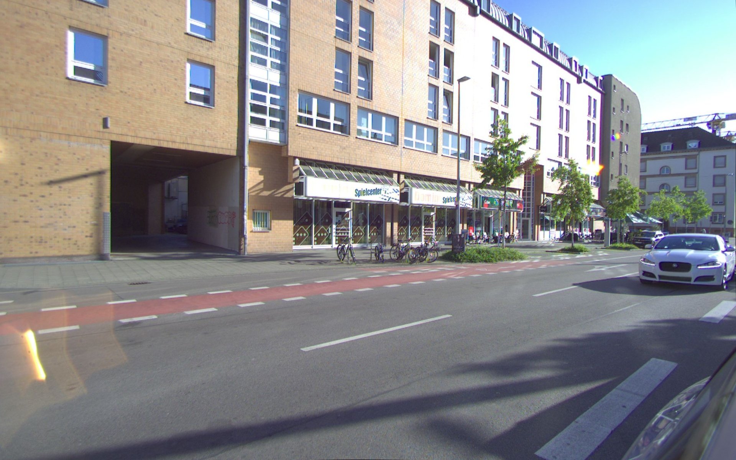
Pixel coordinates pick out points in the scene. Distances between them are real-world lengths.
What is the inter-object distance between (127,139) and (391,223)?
1506cm

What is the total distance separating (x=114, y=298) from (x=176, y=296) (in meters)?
1.19

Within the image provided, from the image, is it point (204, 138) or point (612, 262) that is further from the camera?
point (612, 262)

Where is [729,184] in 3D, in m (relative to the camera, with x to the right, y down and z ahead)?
(62.78, -6.84, 65.17)

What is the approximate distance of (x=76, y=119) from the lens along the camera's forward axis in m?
13.4

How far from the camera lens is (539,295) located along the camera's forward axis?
860 centimetres

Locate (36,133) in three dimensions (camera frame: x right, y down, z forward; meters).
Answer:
(-10.94, -2.96, 12.76)

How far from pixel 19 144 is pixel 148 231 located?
59.3 ft

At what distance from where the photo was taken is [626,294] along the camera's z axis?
890 centimetres

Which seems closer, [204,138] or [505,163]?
[204,138]

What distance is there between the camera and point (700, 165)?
67494 mm

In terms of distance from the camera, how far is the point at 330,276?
39.0 ft

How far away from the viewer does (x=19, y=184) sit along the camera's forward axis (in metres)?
12.5

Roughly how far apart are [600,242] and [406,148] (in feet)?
79.2

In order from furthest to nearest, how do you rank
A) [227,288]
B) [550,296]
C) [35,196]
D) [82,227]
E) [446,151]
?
[446,151], [82,227], [35,196], [227,288], [550,296]

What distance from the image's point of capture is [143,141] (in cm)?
1477

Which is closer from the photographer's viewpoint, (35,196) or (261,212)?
(35,196)

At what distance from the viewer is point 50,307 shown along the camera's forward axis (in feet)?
22.9

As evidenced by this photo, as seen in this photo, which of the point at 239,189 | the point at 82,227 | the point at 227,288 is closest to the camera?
the point at 227,288

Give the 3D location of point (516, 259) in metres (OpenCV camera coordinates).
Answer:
(7.78, 1.67, 19.24)

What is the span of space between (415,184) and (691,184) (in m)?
71.1

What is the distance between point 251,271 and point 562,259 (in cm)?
1524

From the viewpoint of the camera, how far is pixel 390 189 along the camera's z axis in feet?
74.4
